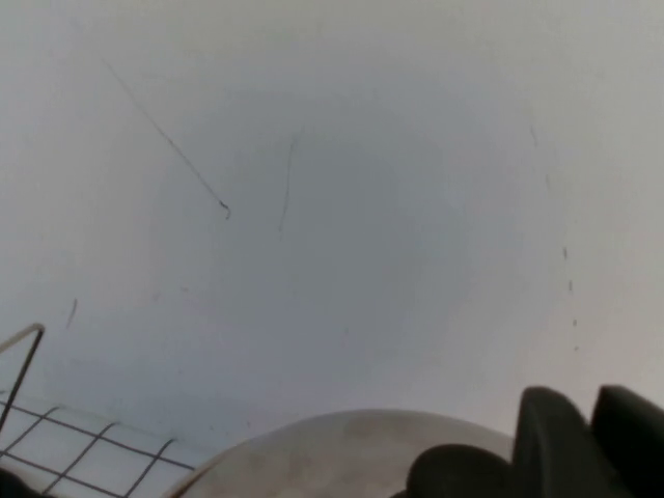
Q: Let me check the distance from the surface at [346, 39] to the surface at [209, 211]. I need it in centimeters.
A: Approximately 13.8 cm.
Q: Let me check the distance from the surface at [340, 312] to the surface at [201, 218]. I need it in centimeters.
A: Approximately 10.9 cm.
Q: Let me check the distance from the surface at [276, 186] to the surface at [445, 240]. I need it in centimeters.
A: Approximately 10.6 cm.
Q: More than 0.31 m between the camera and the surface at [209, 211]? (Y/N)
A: Y.
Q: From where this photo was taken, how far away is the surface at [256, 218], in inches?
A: 15.4 in or so.
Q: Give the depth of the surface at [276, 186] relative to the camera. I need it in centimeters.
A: Estimated at 37.7 cm.
